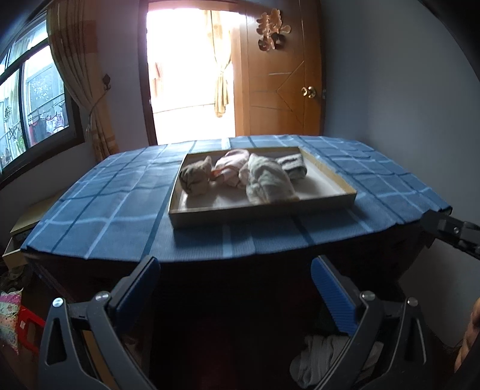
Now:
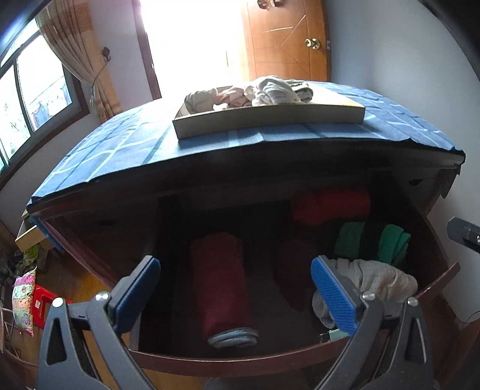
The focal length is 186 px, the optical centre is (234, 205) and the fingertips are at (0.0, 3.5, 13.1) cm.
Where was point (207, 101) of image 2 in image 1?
[202, 181]
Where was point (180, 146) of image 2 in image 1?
[175, 240]
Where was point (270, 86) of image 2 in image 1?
[266, 177]
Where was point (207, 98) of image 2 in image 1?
[201, 178]
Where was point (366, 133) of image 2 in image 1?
[354, 224]
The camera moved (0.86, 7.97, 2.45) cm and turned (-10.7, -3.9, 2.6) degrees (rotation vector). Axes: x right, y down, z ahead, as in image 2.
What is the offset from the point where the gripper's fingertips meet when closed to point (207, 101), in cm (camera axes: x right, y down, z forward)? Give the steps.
Match in image 1: (202, 181)
Lens distortion: too large to triangulate
Depth by eye ≈ 28.0 cm
Right of the camera ≈ -4.7 cm
Down from the camera ≈ -17.8 cm
From the fingertips = (right, down, depth) − fingertips = (-4.7, -17.8, 28.0) − (0.0, 3.5, 13.1) = (-4.7, -21.3, 14.9) cm
Between the fingers? no
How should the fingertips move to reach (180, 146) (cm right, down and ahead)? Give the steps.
Match in image 1: (175, 240)
Lens distortion: too large to triangulate
Depth by eye ≈ 21.3 cm
Right of the camera ≈ -6.6 cm
Down from the camera ≈ -7.2 cm
From the fingertips = (right, down, depth) − fingertips = (-6.6, -7.2, 21.3) − (0.0, 3.5, 13.1) = (-6.6, -10.7, 8.2) cm
Between the fingers? no
